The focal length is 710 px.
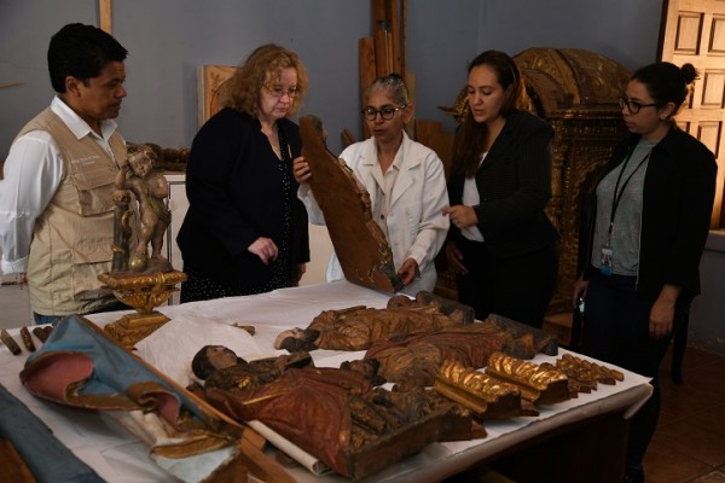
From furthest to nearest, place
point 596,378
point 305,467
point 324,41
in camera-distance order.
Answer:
1. point 324,41
2. point 596,378
3. point 305,467

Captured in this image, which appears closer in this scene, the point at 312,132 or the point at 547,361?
the point at 547,361

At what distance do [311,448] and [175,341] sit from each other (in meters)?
0.73

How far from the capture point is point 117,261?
2.22 metres

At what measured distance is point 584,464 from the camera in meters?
2.00

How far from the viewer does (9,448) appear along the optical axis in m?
1.38

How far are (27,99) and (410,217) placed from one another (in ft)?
10.3

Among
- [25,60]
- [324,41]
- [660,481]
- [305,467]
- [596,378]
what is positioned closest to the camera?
[305,467]

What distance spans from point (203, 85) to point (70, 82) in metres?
3.01

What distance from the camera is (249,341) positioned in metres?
2.08

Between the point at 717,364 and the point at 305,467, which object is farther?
the point at 717,364

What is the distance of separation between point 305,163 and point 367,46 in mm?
3694

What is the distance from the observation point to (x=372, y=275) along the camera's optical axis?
2.76 m

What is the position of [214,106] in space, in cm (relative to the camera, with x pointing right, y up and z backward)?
(-114, 103, -542)

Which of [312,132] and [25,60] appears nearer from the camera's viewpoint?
[312,132]

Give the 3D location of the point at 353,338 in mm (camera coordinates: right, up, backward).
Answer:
(-27, -293, -2129)

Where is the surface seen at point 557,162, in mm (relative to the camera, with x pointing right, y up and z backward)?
(1372, 556, -4965)

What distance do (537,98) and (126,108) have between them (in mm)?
2950

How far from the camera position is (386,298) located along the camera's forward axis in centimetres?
276

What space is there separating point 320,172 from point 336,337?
2.64 feet

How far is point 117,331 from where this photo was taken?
2.15m

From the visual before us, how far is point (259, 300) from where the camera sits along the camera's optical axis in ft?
8.79

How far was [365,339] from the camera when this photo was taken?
2129mm
